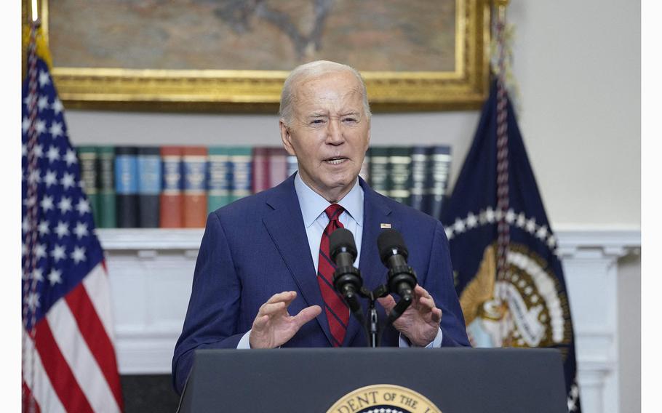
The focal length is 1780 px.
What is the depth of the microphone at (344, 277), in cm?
352.7
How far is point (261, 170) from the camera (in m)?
8.977
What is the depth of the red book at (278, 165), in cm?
898.4
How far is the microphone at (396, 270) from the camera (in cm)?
358.4
